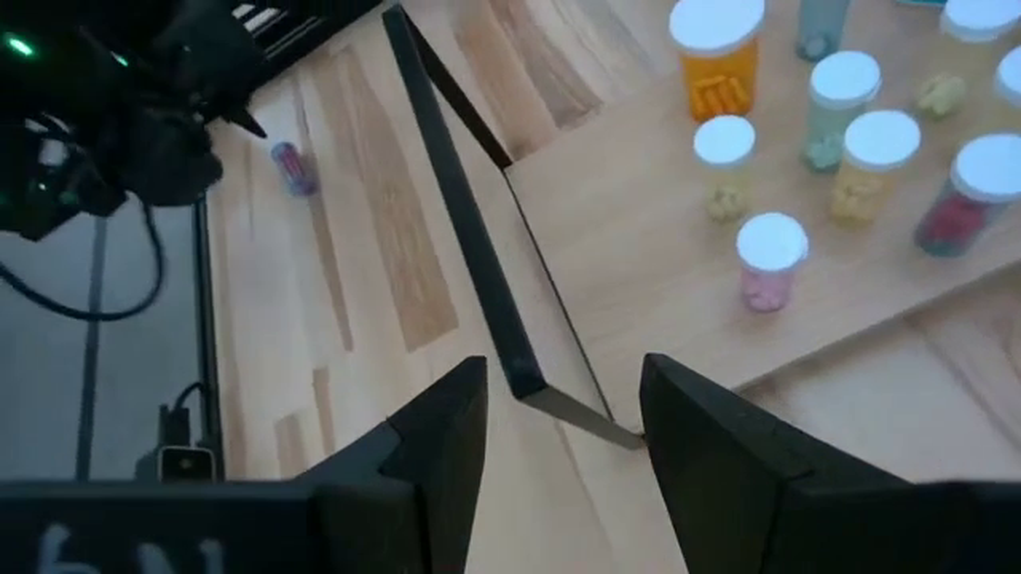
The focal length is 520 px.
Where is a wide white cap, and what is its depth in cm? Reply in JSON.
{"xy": [713, 24], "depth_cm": 25.6}
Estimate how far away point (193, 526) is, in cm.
3.6
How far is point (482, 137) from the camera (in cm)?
33.0
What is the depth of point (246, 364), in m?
0.450
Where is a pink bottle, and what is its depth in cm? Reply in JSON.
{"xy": [771, 236], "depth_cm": 21.3}
